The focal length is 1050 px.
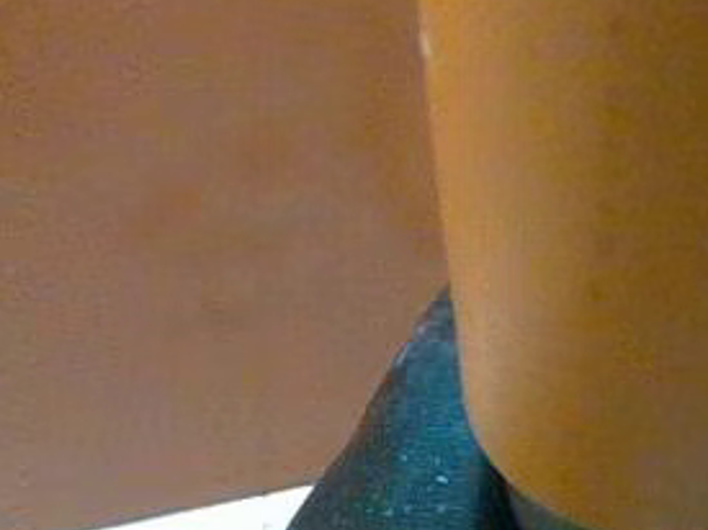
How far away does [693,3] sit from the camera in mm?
44

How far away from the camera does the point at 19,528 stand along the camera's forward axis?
3.404ft

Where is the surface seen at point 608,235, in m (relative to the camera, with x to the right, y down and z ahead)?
(0.014, -0.002, 0.054)

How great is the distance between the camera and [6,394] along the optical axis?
36.94 inches

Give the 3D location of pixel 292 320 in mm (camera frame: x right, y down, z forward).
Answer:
(-48, 47, 909)

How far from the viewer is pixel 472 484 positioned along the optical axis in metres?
0.07

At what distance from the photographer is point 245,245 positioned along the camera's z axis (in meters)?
0.86

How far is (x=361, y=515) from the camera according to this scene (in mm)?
65

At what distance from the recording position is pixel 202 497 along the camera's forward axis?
40.69 inches

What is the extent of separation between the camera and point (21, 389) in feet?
3.07

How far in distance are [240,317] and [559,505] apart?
2.791ft

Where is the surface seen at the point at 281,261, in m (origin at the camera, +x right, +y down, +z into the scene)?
(-0.054, -0.003, 0.874)

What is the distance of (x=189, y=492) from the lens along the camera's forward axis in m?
1.03
